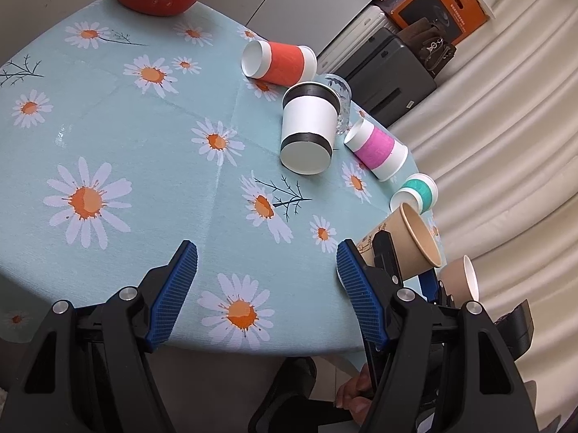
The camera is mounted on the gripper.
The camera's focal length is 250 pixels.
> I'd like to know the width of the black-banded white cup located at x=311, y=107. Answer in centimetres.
Approximately 6 centimetres.
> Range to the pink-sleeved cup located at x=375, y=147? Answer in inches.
Estimated at 15 inches.
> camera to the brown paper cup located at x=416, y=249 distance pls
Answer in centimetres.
About 17 centimetres from the camera.
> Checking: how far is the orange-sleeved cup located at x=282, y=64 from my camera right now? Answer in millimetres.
Its depth is about 319 millimetres.
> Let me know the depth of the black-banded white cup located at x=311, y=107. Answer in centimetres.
Depth: 27 centimetres.
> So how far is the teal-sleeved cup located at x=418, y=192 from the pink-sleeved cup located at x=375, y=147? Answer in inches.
About 4 inches, straight-line.
